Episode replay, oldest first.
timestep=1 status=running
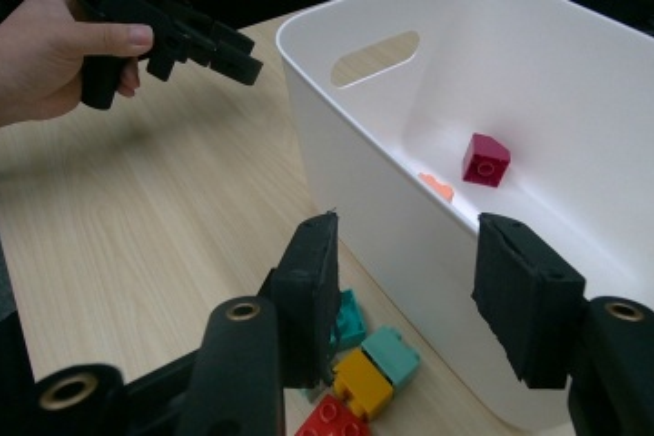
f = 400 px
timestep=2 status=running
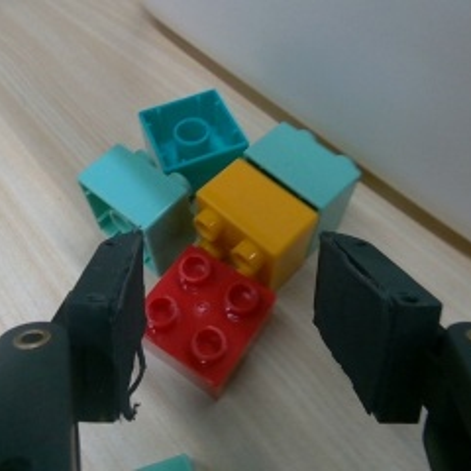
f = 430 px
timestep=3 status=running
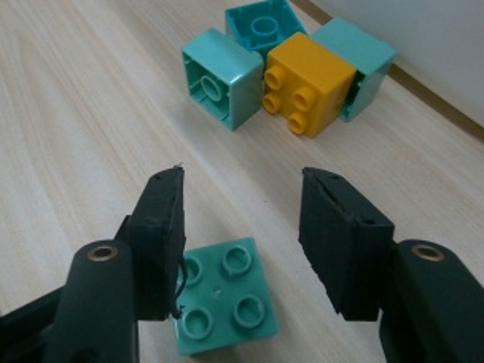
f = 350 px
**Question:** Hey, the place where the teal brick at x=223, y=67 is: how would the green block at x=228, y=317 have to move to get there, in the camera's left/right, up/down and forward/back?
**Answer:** left: 0.00 meters, then up: 0.09 meters, then forward: 0.03 meters

